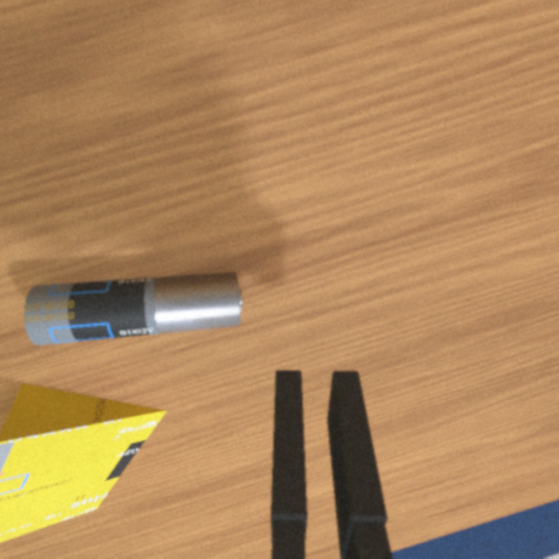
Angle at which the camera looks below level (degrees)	51 degrees
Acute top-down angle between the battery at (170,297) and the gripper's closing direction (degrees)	3 degrees
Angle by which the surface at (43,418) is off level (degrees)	90 degrees
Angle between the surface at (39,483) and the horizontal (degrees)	23 degrees
